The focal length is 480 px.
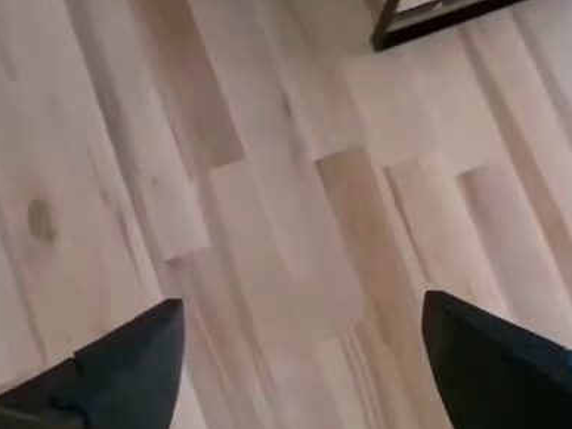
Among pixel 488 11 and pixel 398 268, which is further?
pixel 488 11

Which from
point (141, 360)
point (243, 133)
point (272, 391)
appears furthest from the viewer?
point (243, 133)

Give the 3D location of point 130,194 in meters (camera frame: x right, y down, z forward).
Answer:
(-0.111, -0.014, 0.337)

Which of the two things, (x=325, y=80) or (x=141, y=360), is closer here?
(x=141, y=360)

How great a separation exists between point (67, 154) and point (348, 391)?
0.847ft

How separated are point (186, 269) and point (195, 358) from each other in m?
0.061

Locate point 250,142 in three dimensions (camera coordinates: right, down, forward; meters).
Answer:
(-0.026, -0.051, 0.346)

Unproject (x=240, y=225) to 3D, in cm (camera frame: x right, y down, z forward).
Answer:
(-3.3, 0.8, 33.7)

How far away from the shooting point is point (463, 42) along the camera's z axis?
36.2cm

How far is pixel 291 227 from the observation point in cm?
33.8

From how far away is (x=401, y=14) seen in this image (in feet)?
1.049

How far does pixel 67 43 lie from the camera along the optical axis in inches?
13.83

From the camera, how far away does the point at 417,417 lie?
1.057ft

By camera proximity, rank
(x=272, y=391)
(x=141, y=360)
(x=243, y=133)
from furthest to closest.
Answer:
(x=243, y=133) → (x=272, y=391) → (x=141, y=360)

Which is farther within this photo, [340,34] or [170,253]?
[340,34]

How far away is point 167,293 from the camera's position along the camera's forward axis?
0.328m

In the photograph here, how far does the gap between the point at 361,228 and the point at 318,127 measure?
0.257 feet

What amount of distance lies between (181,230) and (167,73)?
4.57 inches

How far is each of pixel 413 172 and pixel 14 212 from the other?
0.938 feet

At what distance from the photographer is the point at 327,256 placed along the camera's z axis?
0.336 metres

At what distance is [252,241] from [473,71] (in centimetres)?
20.3

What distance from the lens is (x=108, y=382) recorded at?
0.210 ft

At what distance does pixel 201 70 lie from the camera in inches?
13.87
